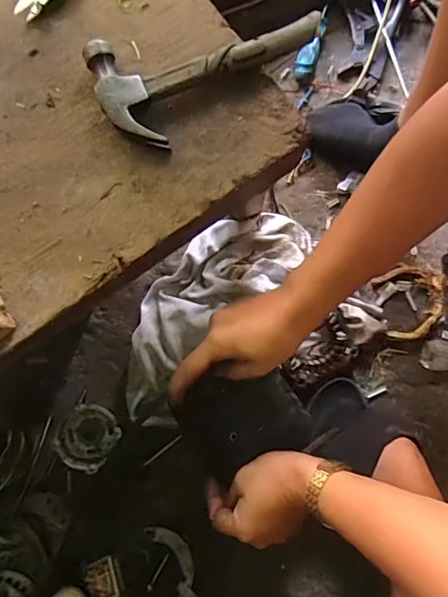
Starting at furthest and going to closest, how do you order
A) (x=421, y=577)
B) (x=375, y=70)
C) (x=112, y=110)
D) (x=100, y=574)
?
1. (x=375, y=70)
2. (x=100, y=574)
3. (x=112, y=110)
4. (x=421, y=577)

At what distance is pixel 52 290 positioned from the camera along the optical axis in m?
0.37

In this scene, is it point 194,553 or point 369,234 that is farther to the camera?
point 194,553

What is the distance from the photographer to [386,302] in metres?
0.69

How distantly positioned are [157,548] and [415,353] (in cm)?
46.9

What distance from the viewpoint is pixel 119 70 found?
1.259 ft

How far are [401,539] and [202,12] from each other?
1.517 feet

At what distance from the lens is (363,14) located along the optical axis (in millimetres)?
703

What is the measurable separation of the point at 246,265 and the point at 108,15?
1.249ft

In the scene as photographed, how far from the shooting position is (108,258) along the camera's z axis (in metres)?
0.37

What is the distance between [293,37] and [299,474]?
0.39m

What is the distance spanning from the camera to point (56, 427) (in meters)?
0.67

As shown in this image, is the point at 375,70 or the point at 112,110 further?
the point at 375,70

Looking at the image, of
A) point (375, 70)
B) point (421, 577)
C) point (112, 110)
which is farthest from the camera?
point (375, 70)

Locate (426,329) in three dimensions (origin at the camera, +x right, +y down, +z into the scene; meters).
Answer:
(0.306, 0.044, 0.669)

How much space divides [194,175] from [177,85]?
79 mm

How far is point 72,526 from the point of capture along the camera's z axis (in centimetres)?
65.1

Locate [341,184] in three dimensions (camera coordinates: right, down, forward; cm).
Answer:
(19.0, -18.6, 69.4)

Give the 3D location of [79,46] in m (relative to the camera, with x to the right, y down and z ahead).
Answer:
(-0.132, -0.231, 0.385)

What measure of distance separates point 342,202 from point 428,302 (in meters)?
0.20

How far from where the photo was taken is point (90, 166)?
1.240 ft

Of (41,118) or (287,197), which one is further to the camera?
(287,197)

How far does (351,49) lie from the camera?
0.72 meters
